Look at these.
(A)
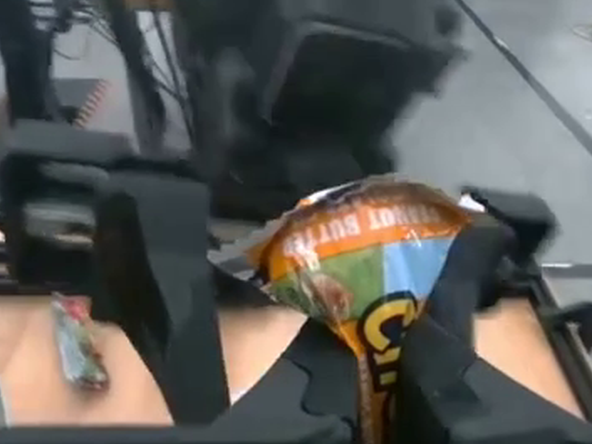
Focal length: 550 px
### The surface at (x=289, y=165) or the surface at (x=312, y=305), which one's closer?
The surface at (x=312, y=305).

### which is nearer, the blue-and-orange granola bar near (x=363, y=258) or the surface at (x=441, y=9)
The blue-and-orange granola bar near (x=363, y=258).

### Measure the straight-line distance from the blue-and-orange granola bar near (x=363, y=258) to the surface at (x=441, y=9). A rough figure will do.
Roughly 13 centimetres.

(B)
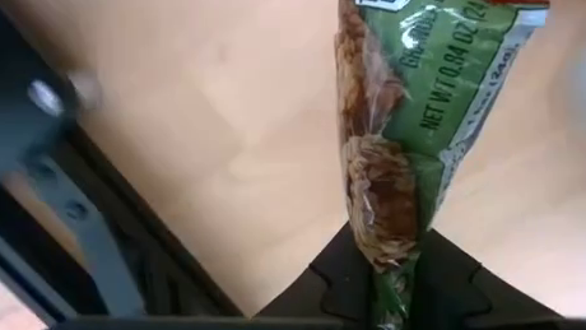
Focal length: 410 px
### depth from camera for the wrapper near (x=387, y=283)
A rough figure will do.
Roughly 7 centimetres.

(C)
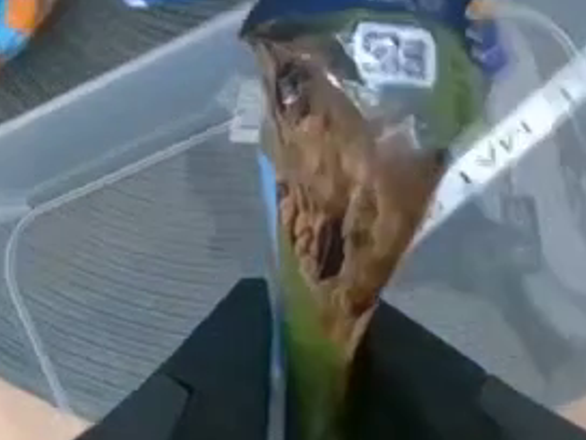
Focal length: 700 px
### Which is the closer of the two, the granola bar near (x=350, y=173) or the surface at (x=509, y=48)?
The granola bar near (x=350, y=173).

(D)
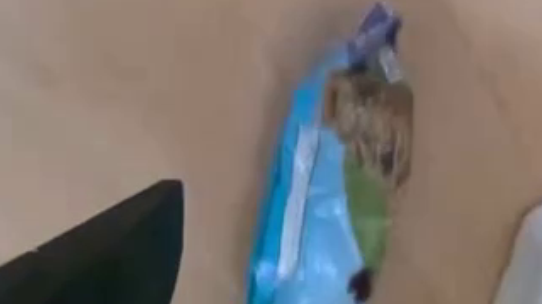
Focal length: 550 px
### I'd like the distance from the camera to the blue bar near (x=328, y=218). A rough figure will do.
Roughly 14 centimetres.

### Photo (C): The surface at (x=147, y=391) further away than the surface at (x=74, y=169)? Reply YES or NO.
NO.

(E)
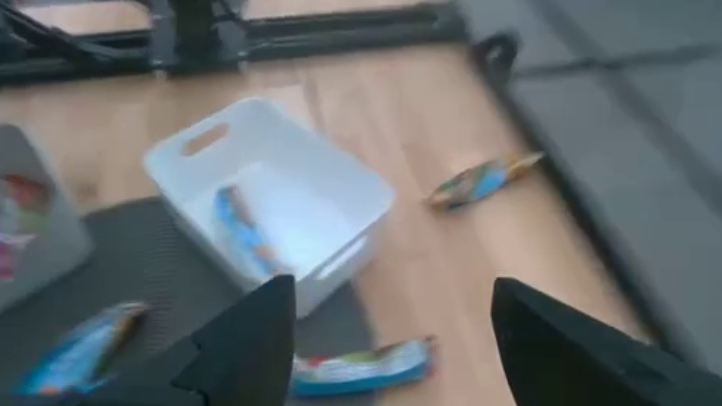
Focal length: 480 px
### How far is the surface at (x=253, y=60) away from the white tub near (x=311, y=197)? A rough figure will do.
Roughly 26 centimetres.

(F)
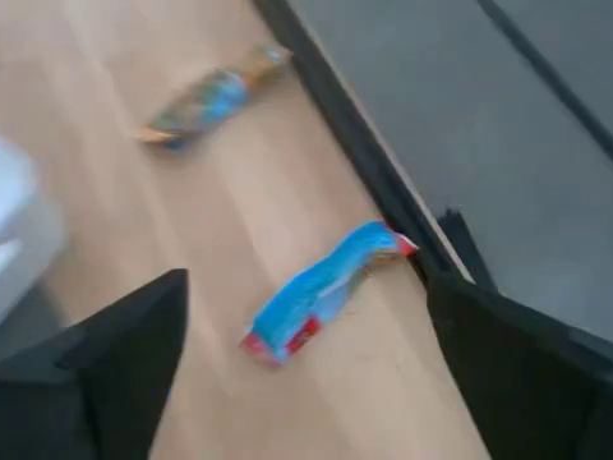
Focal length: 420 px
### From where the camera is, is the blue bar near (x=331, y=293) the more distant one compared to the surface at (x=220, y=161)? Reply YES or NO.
NO.

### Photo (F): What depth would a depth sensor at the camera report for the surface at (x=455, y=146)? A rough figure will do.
Roughly 142 centimetres.

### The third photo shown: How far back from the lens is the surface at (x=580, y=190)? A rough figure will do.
Roughly 19 centimetres.

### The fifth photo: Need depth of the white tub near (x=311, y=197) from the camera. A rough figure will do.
Roughly 50 centimetres.

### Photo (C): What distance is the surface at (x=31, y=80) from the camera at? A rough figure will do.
Roughly 21 centimetres.

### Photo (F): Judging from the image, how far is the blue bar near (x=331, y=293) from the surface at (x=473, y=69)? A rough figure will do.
Roughly 155 centimetres.

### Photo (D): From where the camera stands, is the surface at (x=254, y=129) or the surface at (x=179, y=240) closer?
The surface at (x=179, y=240).

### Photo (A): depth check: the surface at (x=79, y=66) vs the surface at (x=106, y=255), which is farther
The surface at (x=79, y=66).

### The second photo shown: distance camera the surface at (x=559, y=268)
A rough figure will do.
Roughly 19 centimetres.

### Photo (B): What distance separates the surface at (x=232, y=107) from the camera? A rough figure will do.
Roughly 18 centimetres.

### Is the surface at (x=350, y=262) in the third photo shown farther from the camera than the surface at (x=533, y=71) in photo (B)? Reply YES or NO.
NO.

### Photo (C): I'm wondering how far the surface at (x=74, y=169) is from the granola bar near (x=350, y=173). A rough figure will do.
Roughly 15 centimetres.

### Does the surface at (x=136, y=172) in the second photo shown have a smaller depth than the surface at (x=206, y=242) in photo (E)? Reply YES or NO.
YES.

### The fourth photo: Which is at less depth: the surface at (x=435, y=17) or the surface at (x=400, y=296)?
The surface at (x=435, y=17).

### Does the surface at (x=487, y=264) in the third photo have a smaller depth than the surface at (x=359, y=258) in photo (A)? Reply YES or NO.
NO.

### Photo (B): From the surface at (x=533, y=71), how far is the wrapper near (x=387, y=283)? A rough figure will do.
Roughly 14 centimetres.

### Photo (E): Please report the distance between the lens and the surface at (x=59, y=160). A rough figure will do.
Roughly 52 centimetres.

